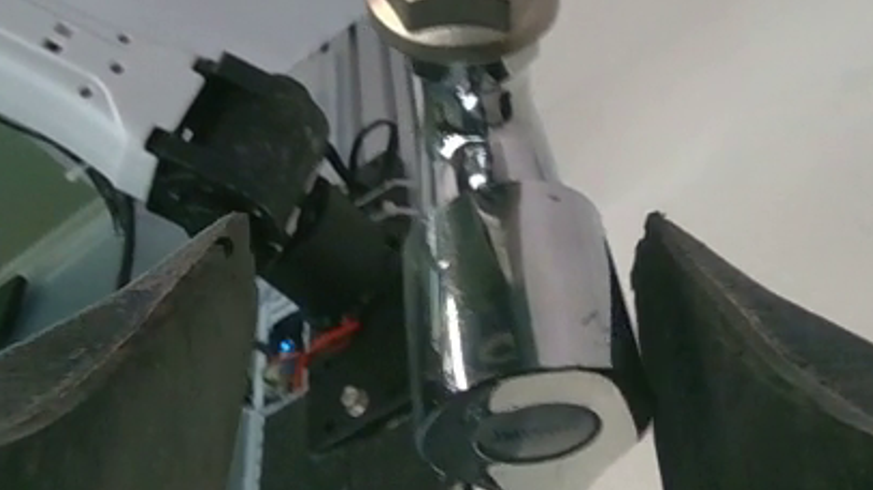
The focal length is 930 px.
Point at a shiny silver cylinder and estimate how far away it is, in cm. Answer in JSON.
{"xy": [521, 336], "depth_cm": 10.3}
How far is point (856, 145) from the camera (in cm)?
38.6
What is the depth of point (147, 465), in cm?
9.6
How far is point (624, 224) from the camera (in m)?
0.44
